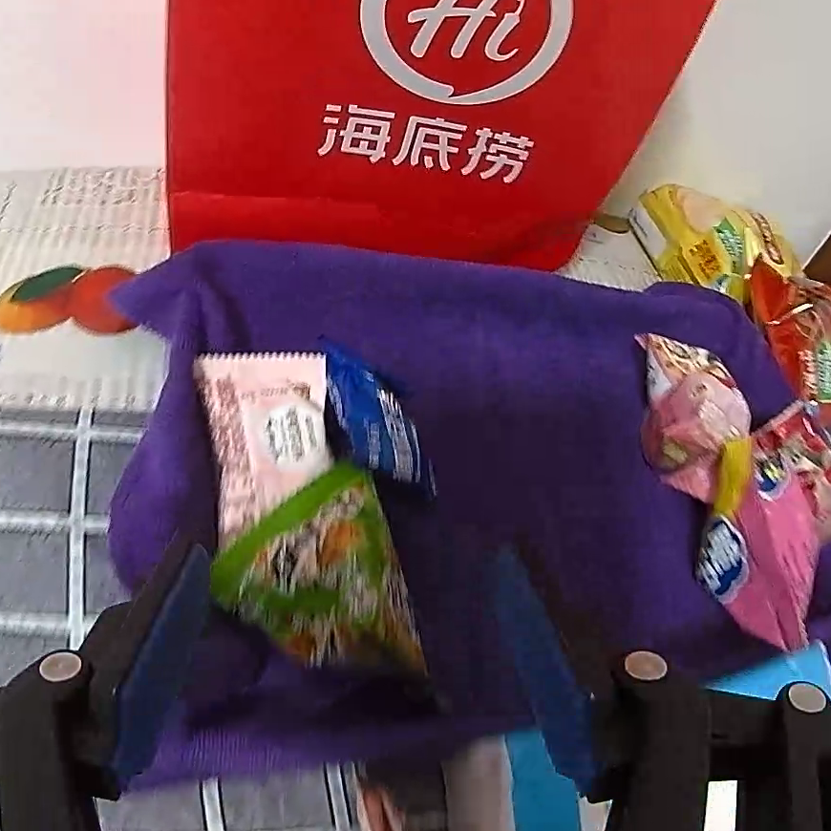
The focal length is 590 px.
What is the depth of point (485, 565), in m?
0.222
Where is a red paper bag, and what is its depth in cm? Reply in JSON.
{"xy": [411, 24], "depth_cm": 18.7}
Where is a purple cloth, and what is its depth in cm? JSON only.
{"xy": [516, 406], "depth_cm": 27.0}
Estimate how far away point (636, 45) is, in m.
0.195
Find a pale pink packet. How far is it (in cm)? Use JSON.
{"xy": [267, 425], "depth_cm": 21.4}
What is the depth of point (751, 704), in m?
0.065
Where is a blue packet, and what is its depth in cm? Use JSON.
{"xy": [377, 430], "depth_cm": 20.9}
